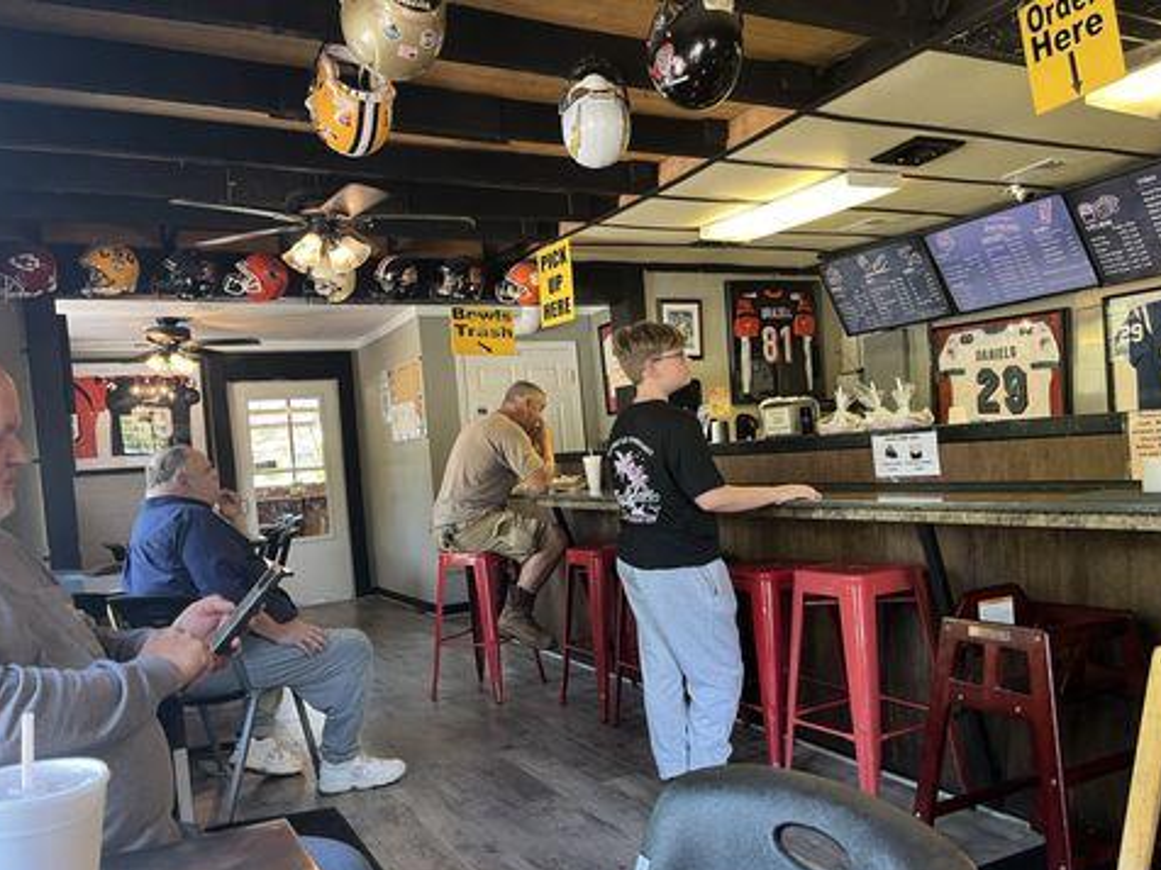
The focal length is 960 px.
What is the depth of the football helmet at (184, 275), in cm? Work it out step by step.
Edge pixels: (155, 275), (218, 275)
Real size ≈ 32.7 cm
Size in pixels = 218 - 155 = 63 px
Depth = focal length * real size / size in pixels = 960 * 32.7 / 63 = 498.3 cm
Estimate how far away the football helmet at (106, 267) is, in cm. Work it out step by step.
Edge pixels: (81, 267), (140, 267)
Real size ≈ 28.9 cm
Size in pixels = 140 - 81 = 59 px
Depth = focal length * real size / size in pixels = 960 * 28.9 / 59 = 470.2 cm
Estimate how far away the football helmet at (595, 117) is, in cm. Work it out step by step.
Edge pixels: (595, 64), (595, 170)
Real size ≈ 30.3 cm
Size in pixels = 170 - 64 = 106 px
Depth = focal length * real size / size in pixels = 960 * 30.3 / 106 = 274.4 cm
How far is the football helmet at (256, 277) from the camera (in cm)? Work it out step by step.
Edge pixels: (224, 278), (289, 278)
Real size ≈ 34.5 cm
Size in pixels = 289 - 224 = 65 px
Depth = focal length * real size / size in pixels = 960 * 34.5 / 65 = 509.5 cm
